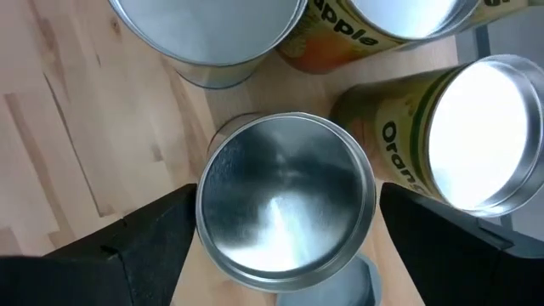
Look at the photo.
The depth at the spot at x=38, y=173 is 303 mm.
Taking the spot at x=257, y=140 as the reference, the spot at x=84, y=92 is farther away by 200 mm.
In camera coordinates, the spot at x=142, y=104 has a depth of 316 mm.
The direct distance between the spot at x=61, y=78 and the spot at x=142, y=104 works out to 86 mm.
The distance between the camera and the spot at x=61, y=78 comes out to 297 mm.
